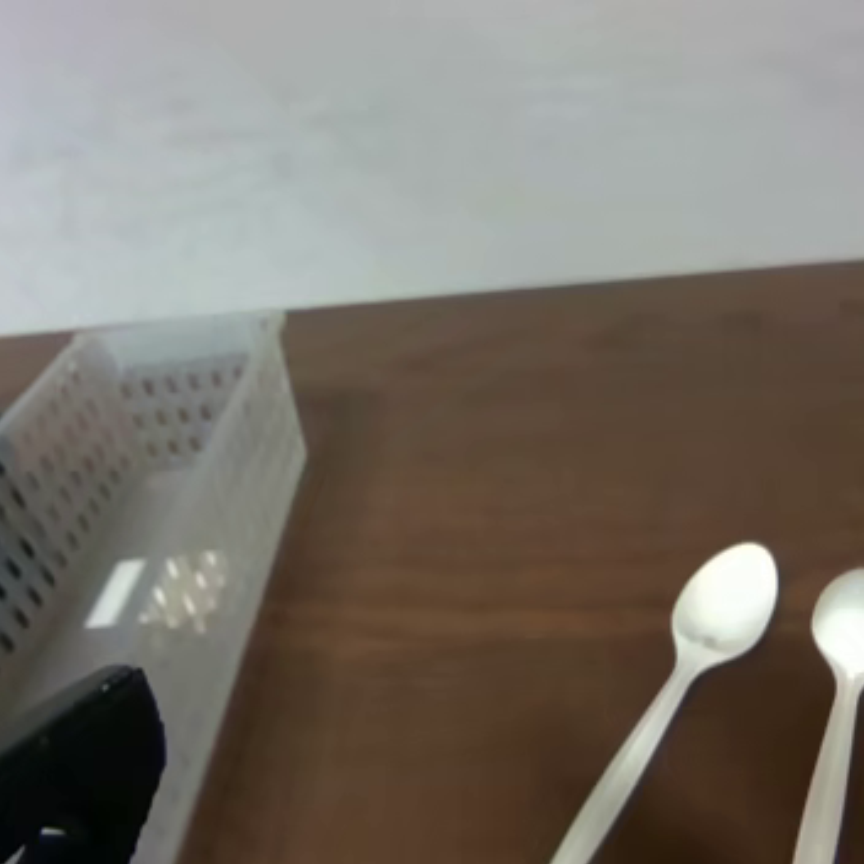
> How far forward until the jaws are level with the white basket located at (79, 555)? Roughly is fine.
The approach depth from the fingertips to the white basket located at (79, 555) is about 27 centimetres.
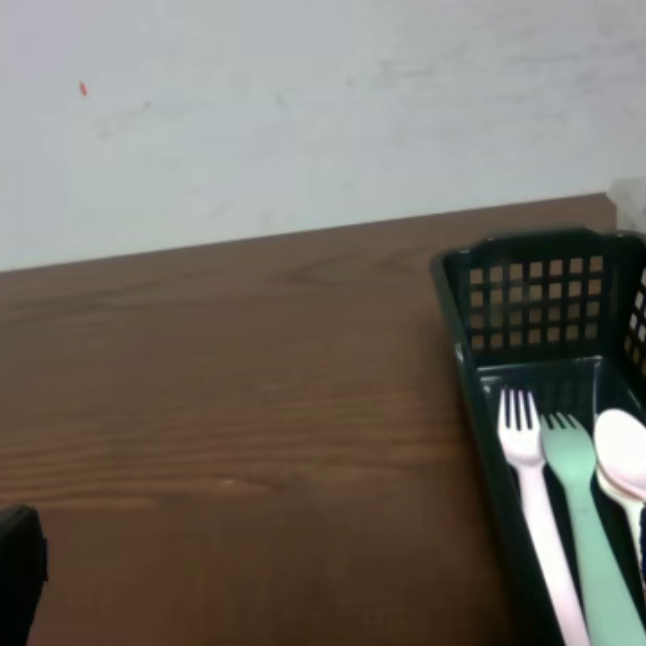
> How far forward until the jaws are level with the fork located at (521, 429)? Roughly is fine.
The approach depth from the fingertips to the fork located at (521, 429) is about 20 centimetres.
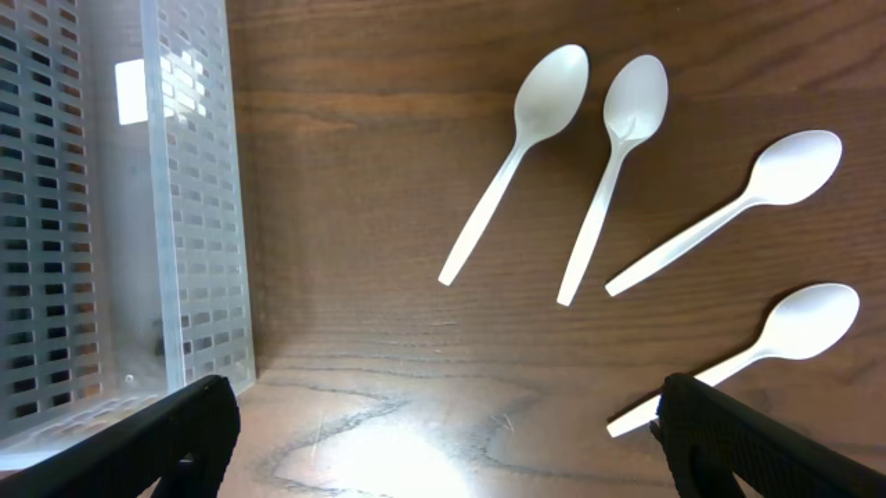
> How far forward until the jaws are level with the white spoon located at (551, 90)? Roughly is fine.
The approach depth from the fingertips to the white spoon located at (551, 90) is about 22 centimetres.
